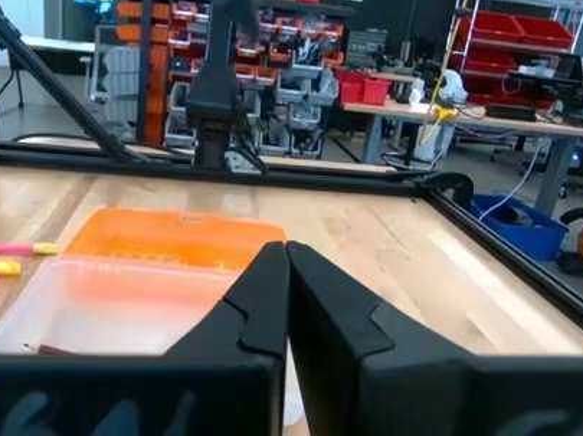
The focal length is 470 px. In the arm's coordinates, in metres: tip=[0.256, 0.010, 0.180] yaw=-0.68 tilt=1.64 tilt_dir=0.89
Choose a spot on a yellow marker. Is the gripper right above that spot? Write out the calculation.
Yellow marker: at (3, 268)
Where the gripper would land: below the image
Offset right in the image ≈ -0.212 m
Offset up in the image ≈ 0.291 m
Image right, in the arm's axes = (cos(yaw), sin(yaw)) = (cos(-0.68), sin(-0.68)) = (0.778, -0.629)
Image up, in the arm's axes = (-sin(yaw), cos(yaw)) = (0.629, 0.778)
Move = offset right · image right + offset up · image up = -0.212 · (0.778, -0.629) + 0.291 · (0.629, 0.778) = (0.018, 0.360) m
New position = tip + move = (0.256, 0.010) + (0.018, 0.360) = (0.274, 0.370) m
Length of the move = √(0.018² + 0.360²) = 0.360 m
Lined up (within 0.02 m)? 0.360 ≥ 0.02, so no
